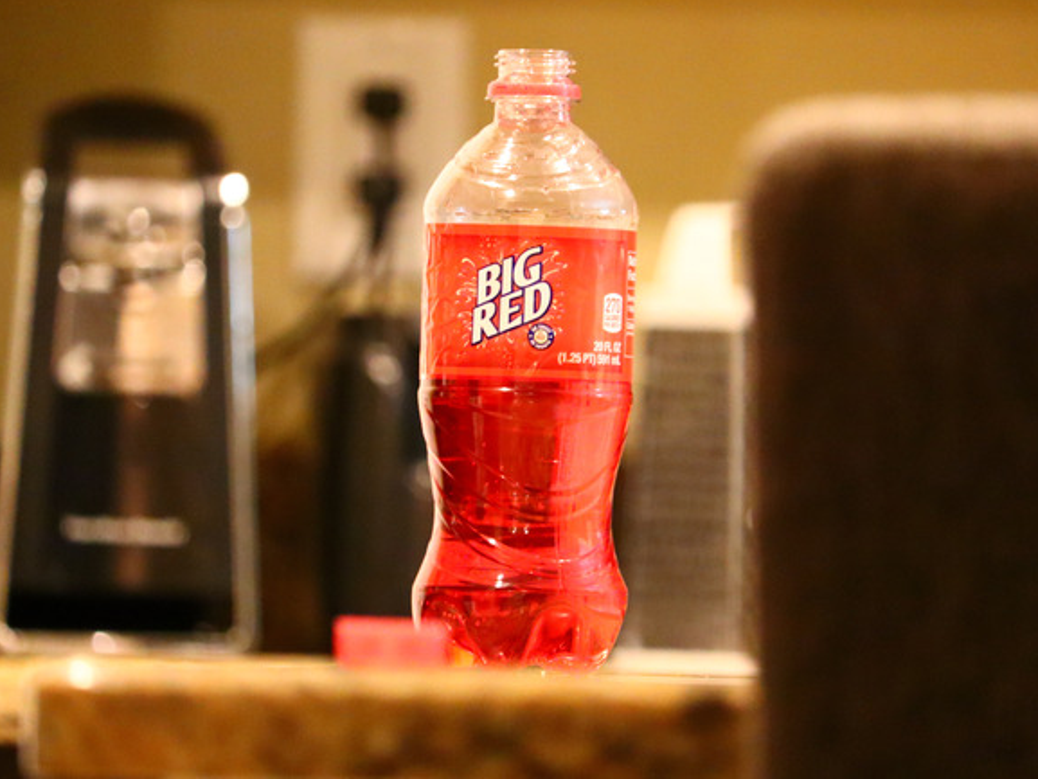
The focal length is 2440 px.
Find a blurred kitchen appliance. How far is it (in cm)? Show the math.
Location: (130, 391)
Edge pixels: (119, 650), (135, 99)
Apparent span = √((135 − 119)² + (650 − 99)²) = 551 px
Real span ≈ 25.6 cm
Distance = focal length × real span / apparent span = 2440 × 25.6 / 551 = 113.4 cm
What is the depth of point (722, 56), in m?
1.335
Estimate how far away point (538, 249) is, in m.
0.740
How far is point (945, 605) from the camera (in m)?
0.546
